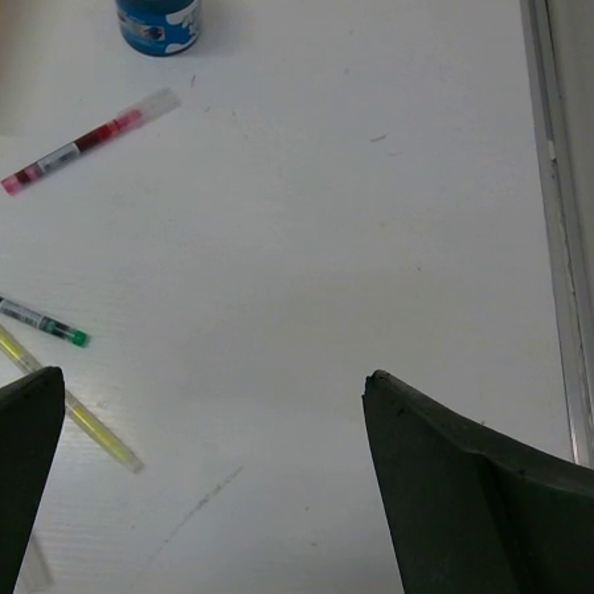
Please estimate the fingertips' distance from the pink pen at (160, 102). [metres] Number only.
0.305
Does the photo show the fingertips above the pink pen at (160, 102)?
no
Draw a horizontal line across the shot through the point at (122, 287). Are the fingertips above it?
no
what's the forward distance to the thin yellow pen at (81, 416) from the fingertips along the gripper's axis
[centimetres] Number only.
7.7
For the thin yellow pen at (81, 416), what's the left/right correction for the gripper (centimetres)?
8.9 to the left
